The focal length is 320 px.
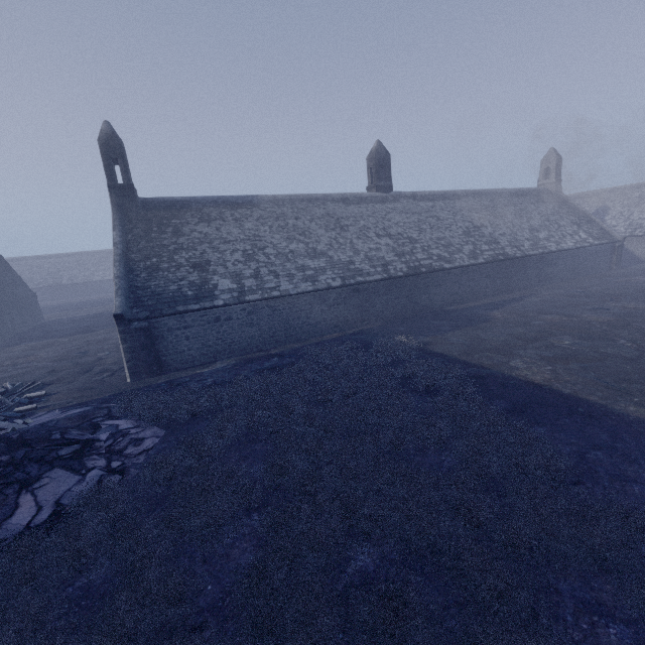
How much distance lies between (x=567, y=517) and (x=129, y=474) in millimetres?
9628

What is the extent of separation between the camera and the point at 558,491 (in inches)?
245

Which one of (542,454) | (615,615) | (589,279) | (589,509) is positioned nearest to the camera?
(615,615)

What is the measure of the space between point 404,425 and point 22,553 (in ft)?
27.8

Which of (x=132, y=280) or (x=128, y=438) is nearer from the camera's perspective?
(x=128, y=438)

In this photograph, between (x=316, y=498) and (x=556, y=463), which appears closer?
(x=316, y=498)

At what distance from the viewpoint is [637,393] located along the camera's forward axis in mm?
9758

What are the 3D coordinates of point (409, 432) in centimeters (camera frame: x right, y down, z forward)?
(234, 296, 866)

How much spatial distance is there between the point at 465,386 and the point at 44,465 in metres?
12.2

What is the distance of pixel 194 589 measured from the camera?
500 cm

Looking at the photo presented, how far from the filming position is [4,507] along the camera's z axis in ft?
23.5

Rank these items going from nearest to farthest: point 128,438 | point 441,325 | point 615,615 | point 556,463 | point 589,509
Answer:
point 615,615 < point 589,509 < point 556,463 < point 128,438 < point 441,325

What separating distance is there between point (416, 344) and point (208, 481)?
37.6 feet

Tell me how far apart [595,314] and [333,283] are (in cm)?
1483

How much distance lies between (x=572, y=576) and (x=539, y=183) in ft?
141

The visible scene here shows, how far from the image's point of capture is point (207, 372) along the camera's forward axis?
1524cm

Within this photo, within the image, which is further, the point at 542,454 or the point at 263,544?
the point at 542,454

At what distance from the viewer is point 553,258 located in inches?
1112

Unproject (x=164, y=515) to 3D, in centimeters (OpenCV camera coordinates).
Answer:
(-317, 388, 648)

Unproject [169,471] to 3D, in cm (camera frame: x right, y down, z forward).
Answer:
(-375, 365, 793)

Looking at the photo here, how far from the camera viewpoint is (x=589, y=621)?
435cm

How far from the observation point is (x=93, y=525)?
21.2 feet

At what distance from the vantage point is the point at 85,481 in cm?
800
